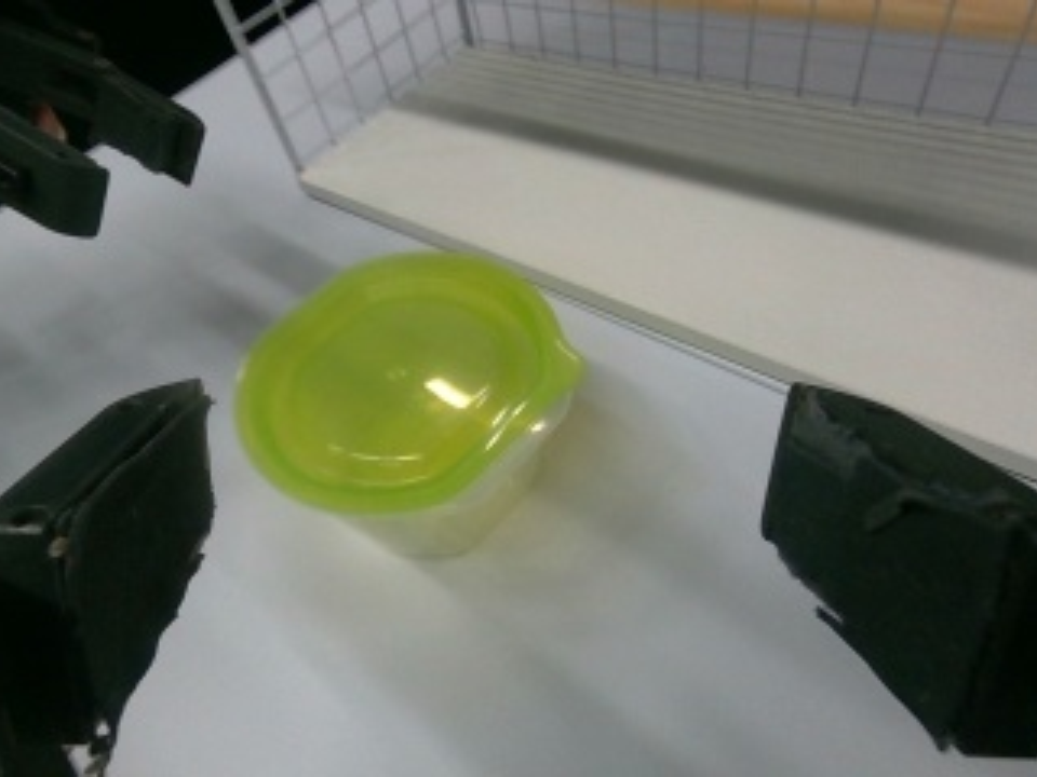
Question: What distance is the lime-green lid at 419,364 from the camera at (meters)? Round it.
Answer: It's about 0.22m away.

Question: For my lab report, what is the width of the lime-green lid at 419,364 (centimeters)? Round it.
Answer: About 10cm.

